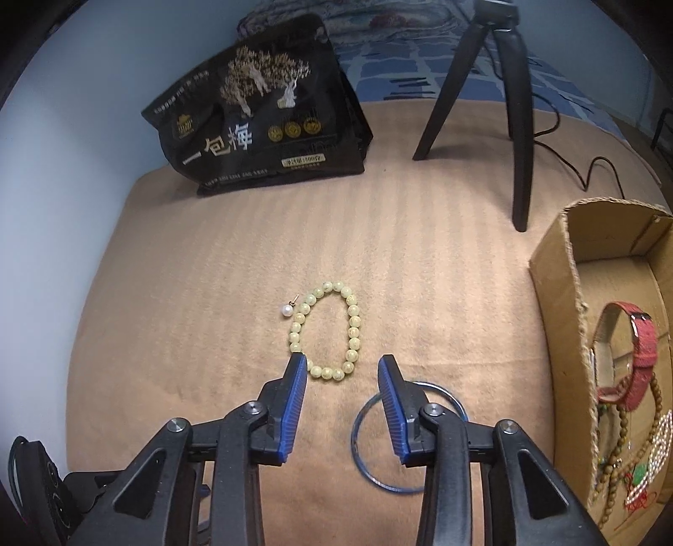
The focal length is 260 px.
between the spot at (335, 206) and the spot at (560, 269) which is further from camera
1: the spot at (335, 206)
2: the spot at (560, 269)
1
What's the distance to the spot at (446, 440) from the camera position?
1: 0.090 meters
2: 0.060 meters
2
How far into the scene is the spot at (561, 288), counting from the camera?
1: 0.021 meters
2: 0.045 meters
3: 0.095 meters
4: 0.202 meters
3
